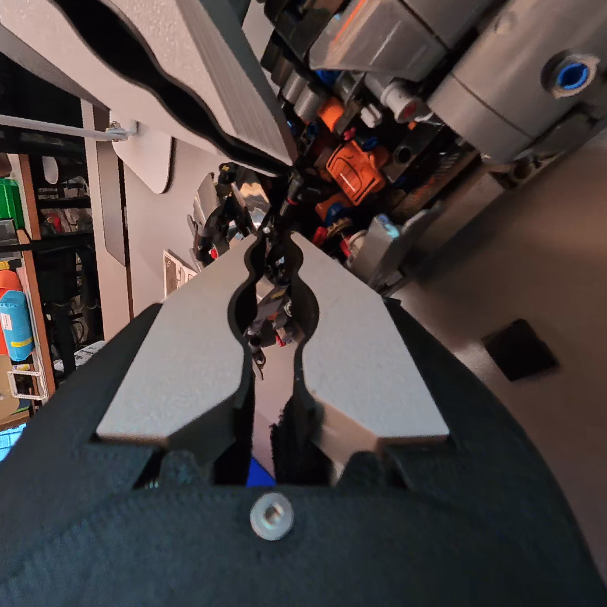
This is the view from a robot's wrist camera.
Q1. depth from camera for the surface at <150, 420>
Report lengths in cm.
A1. Approximately 6.6 centimeters.

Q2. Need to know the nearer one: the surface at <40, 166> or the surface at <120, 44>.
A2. The surface at <120, 44>.

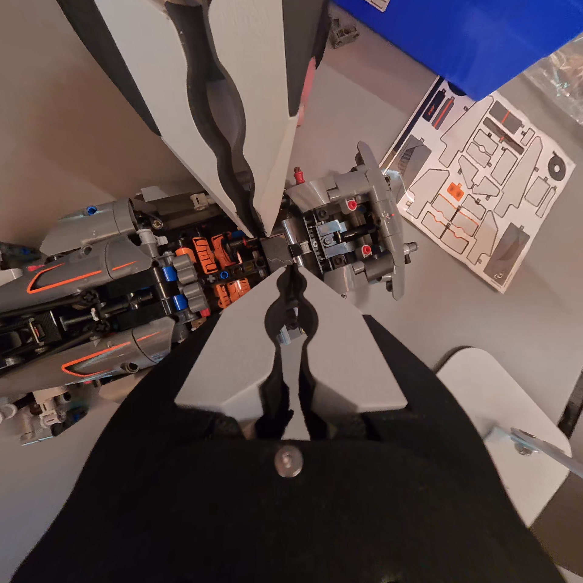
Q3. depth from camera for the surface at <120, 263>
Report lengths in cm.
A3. Approximately 12.0 centimeters.

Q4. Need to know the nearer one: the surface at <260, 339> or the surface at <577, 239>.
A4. The surface at <260, 339>.

